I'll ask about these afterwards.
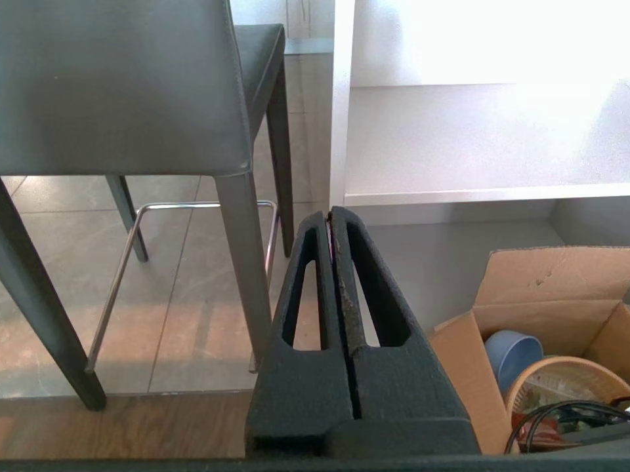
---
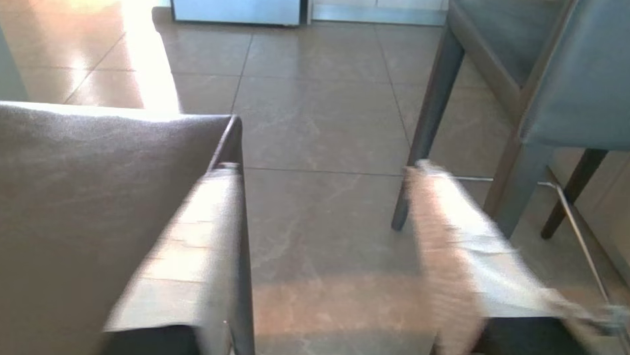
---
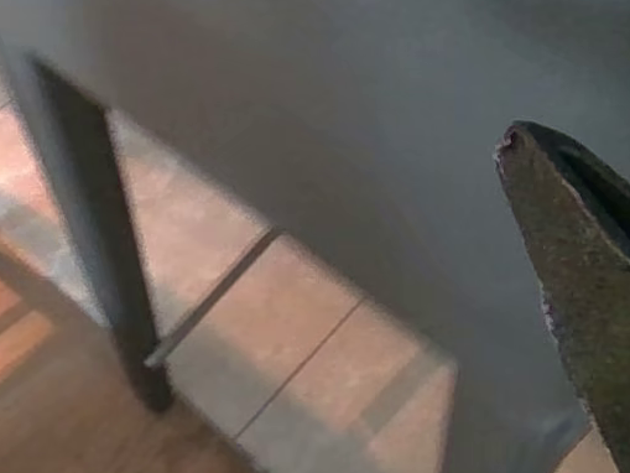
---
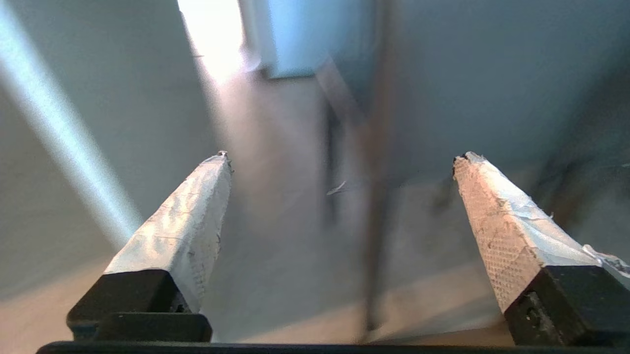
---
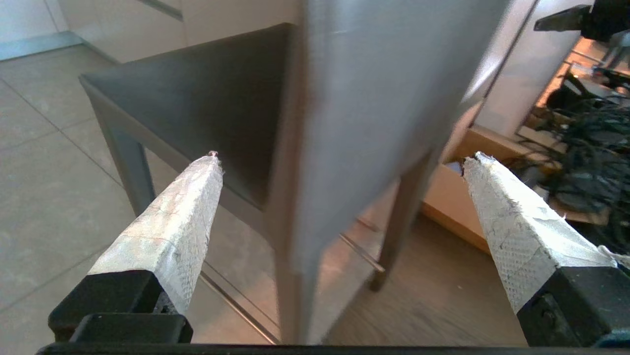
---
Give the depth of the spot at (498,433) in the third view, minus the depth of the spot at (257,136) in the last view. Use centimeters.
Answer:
-11.1
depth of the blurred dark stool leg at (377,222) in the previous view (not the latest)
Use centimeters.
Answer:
49.3
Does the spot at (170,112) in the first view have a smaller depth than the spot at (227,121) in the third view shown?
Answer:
nope
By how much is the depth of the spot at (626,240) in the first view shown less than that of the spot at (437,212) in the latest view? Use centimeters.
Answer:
13.9
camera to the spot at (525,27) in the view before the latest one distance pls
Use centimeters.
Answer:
31.9
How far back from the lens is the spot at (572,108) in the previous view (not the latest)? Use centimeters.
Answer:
39.5
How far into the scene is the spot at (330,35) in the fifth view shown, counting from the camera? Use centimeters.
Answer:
16.3
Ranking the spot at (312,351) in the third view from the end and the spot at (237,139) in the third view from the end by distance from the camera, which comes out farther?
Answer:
spot at (312,351) in the third view from the end
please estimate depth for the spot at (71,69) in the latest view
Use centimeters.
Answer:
149.2
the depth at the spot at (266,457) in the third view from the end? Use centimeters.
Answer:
80.7
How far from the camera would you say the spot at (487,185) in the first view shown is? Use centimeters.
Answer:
53.6
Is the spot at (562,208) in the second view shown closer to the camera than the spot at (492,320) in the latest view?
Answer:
nope
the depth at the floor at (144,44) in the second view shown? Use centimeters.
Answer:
187.8
